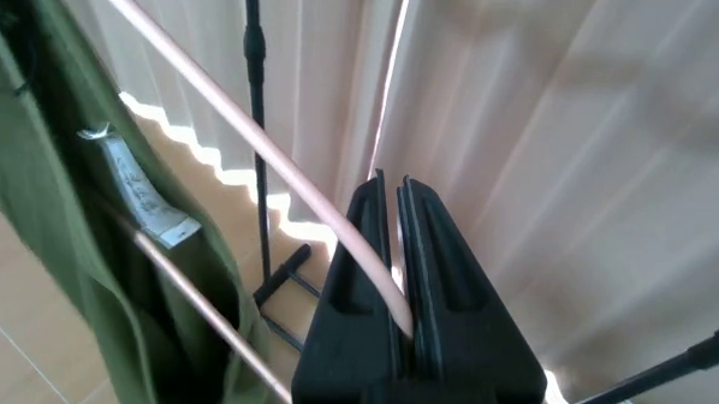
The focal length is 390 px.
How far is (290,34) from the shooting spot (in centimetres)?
85.0

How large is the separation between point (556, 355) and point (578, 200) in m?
0.542

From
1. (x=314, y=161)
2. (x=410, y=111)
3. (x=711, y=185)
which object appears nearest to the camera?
(x=711, y=185)

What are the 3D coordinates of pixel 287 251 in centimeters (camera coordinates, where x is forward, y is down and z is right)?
(126.8, 16.2, -22.9)

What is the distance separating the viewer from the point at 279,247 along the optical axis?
1.274m

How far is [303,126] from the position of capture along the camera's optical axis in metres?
0.978

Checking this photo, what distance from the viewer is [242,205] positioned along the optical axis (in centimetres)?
135.5

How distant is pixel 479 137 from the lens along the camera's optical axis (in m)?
0.752

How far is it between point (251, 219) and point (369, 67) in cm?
75.6

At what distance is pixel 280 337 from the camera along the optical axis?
1.095m

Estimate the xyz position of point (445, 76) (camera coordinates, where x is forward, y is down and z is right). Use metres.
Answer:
(0.707, -0.226, 0.156)

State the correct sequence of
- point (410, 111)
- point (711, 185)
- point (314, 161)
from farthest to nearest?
point (314, 161)
point (410, 111)
point (711, 185)

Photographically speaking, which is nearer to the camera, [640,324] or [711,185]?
[711,185]

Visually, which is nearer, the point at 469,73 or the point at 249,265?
the point at 469,73

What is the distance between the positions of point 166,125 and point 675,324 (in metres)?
1.566

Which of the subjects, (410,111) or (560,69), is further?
(410,111)

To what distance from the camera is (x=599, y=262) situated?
30.82 inches

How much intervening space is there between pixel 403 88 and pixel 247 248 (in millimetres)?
756

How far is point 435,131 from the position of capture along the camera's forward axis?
0.797 m

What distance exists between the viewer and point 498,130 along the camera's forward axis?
0.720m

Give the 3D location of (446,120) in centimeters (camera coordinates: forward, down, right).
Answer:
(76.6, -15.8, 17.1)

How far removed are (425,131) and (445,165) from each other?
3.42 inches

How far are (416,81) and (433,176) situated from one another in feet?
0.728
